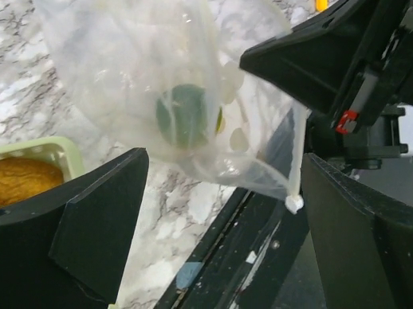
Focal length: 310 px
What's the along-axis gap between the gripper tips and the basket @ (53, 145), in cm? 6.9
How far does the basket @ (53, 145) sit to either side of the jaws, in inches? left 5.7
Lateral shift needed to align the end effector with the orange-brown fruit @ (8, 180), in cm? left 18.6
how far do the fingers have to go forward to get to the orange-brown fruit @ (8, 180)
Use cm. 4.9
